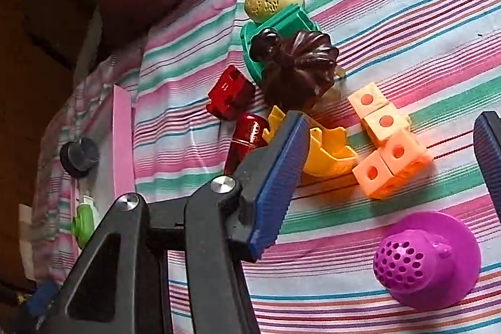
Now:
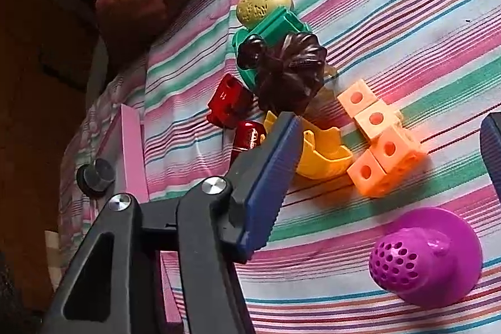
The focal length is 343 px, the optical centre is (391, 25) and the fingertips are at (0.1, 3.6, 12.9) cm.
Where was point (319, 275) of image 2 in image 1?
[313, 273]
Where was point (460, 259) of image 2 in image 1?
[459, 263]
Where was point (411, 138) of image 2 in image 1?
[419, 142]
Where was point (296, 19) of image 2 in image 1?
[307, 18]
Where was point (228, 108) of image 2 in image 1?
[229, 99]
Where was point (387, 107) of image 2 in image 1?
[397, 111]
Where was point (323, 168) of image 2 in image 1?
[328, 167]
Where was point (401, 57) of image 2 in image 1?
[412, 64]
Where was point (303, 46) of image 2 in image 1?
[315, 44]
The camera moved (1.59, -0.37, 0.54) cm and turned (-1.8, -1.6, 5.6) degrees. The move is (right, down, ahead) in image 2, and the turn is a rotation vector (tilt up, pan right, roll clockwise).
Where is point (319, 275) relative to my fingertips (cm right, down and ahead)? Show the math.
In image 1: (313, 273)
Lens distortion: too large to triangulate
Depth by eye ≈ 17.0 cm
Right of the camera ≈ -4.5 cm
Down from the camera ≈ 15.7 cm
From the fingertips = (right, down, depth) - fingertips = (-4.5, 15.7, 17.0) - (0.1, 3.6, 12.9) = (-4.6, 12.1, 4.1) cm
Is that point where the fingertips would close? no
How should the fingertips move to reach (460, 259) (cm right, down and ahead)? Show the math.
In image 1: (459, 263)
Lens distortion: too large to triangulate
Depth by eye ≈ 14.0 cm
Right of the camera ≈ 3.5 cm
Down from the camera ≈ 11.7 cm
From the fingertips = (right, down, depth) - fingertips = (3.5, 11.7, 14.0) - (0.1, 3.6, 12.9) = (3.4, 8.1, 1.1) cm
Is that point where the fingertips would close? no
